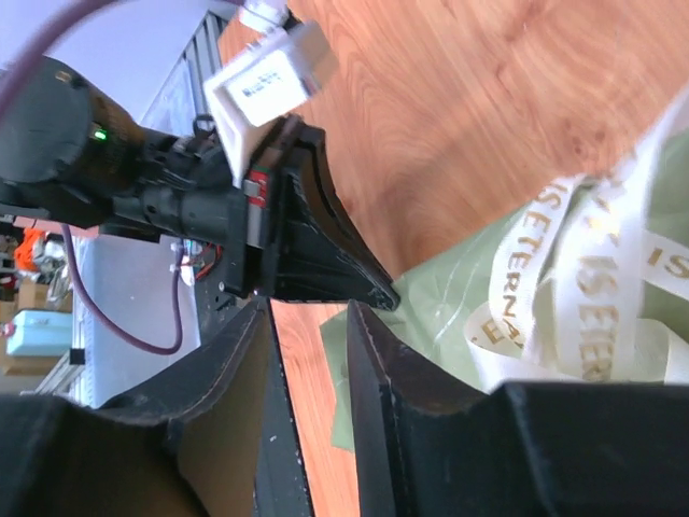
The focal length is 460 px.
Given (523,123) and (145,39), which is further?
(145,39)

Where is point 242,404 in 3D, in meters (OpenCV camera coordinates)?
(-0.024, 0.034, 0.107)

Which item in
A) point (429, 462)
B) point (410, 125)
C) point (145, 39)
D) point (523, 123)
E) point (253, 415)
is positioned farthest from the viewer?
point (145, 39)

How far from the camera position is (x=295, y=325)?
0.387 metres

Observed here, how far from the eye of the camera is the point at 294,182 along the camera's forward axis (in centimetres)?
23.0

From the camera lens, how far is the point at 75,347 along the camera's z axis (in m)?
0.781

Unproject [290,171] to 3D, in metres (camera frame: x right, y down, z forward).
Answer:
(-0.027, -0.043, 0.228)

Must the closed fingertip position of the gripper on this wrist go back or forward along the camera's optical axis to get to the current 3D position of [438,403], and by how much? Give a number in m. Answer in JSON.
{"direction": "back", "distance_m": 0.077}

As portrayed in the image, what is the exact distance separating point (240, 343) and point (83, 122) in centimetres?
14.2

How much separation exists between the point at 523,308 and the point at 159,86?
26.36 inches

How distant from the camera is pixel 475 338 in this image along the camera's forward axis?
0.193 metres

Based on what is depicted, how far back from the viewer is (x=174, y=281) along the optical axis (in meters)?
0.536

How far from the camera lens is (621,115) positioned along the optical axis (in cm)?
23.4

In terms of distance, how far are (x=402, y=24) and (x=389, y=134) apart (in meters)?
0.086

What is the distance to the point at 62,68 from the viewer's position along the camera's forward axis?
18.7cm

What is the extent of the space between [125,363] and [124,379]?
2.2 cm

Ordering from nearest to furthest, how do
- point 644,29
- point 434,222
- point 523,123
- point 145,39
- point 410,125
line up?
point 644,29 < point 523,123 < point 434,222 < point 410,125 < point 145,39

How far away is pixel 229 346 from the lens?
3.98 inches

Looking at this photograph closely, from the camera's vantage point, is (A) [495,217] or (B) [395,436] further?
(A) [495,217]

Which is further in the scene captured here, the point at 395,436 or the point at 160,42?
the point at 160,42

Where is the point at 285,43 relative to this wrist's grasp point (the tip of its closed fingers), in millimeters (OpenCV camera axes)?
(-6, -104, 36)

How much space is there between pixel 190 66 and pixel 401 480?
676 millimetres

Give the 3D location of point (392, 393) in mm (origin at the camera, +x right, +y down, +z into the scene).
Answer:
(8, 23, 78)

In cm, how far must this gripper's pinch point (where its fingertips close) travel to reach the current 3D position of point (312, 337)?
22.6

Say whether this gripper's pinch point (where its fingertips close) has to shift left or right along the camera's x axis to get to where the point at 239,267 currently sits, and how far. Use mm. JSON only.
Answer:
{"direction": "left", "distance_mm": 40}

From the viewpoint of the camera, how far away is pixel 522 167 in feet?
0.875
